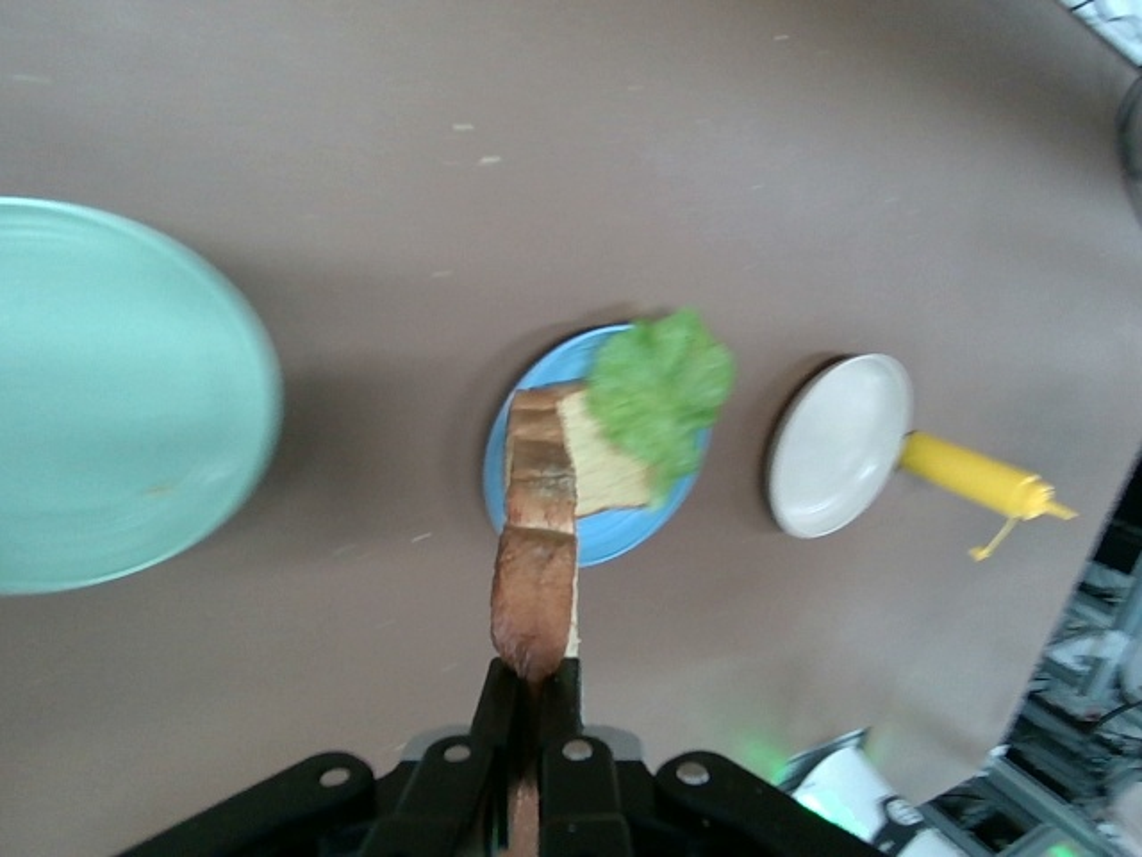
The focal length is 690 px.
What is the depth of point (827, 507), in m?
0.74
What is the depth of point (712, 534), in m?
0.68
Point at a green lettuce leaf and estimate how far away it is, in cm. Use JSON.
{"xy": [661, 382], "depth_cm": 53.4}
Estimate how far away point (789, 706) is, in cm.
88.0
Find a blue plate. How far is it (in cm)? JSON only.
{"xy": [140, 384], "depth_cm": 36.6}
